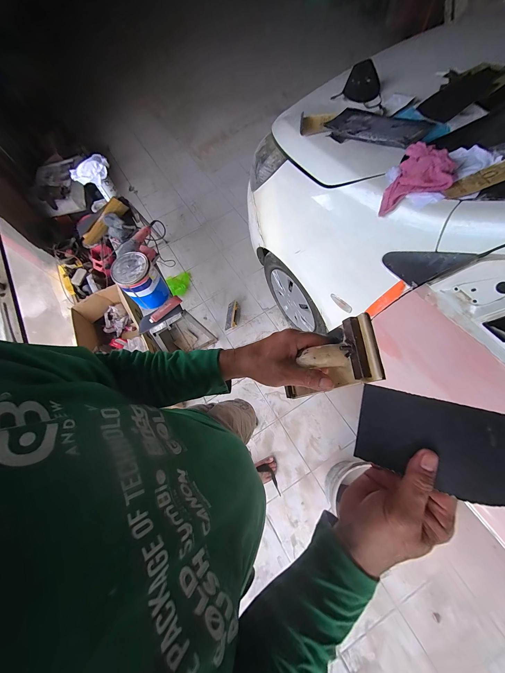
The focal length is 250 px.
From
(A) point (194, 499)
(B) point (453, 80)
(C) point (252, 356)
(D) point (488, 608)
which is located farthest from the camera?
(D) point (488, 608)

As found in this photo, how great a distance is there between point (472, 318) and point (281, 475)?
47.79 inches

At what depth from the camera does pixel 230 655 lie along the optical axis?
0.220 m

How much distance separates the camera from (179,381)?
0.362 meters

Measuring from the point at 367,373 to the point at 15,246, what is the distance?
2.657 m

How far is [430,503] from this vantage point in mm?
236

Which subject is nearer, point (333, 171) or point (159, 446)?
point (159, 446)

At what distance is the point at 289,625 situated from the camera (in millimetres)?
246

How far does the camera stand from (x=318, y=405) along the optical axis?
1450mm

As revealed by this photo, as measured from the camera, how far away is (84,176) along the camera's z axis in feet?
4.931

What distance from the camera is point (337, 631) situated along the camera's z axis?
237 mm

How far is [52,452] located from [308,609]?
0.942ft

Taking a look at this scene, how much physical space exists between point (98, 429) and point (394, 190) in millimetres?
720

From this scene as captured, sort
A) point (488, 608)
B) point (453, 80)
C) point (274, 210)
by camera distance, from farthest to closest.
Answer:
point (488, 608), point (274, 210), point (453, 80)

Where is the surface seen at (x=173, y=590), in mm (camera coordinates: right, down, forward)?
(-65, 209, 202)

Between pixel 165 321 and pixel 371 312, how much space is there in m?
0.927

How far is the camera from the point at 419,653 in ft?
3.524

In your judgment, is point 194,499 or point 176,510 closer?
point 176,510

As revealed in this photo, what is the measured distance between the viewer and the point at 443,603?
1.148m

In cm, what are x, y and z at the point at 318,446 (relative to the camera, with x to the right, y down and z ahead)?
(37.0, 61.8, 137.4)

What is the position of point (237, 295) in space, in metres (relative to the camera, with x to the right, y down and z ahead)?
(-0.115, -0.310, 1.836)

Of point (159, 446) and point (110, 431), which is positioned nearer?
point (110, 431)

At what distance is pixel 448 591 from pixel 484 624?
142 mm
